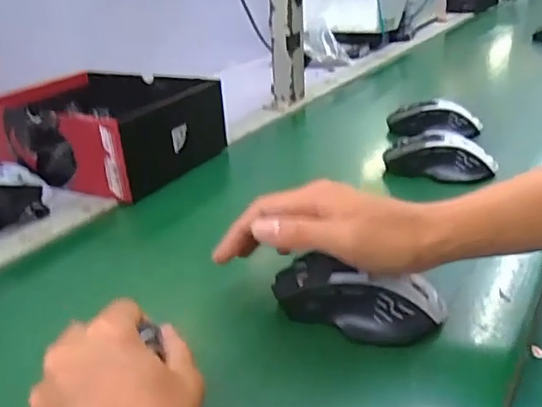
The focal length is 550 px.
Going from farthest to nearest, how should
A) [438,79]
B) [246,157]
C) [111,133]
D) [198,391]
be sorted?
[438,79]
[246,157]
[111,133]
[198,391]

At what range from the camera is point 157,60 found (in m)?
1.140

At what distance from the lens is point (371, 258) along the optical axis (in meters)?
0.341

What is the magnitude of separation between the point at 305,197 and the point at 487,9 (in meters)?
1.592

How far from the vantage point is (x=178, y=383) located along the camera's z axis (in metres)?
0.269

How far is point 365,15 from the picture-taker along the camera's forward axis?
1.425 m

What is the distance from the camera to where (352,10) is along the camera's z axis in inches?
55.59

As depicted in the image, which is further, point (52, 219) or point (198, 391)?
point (52, 219)

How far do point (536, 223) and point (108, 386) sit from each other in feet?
0.864

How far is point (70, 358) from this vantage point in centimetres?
26.2

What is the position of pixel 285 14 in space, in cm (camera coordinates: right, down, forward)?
(2.1, -28.4, 83.3)

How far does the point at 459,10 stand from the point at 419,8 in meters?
0.265

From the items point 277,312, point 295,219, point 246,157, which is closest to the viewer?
point 295,219

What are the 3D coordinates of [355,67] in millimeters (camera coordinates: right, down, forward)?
(167, -269, 1097)

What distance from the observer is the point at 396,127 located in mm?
713

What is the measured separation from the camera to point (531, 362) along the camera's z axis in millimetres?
345

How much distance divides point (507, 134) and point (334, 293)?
156.8cm

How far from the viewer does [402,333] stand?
0.356 metres

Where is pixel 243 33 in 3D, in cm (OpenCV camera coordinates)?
(-5.7, -35.5, 116.0)

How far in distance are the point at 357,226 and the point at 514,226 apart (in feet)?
0.317

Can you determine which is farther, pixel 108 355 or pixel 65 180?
pixel 65 180

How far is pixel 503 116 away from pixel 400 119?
45.18 inches
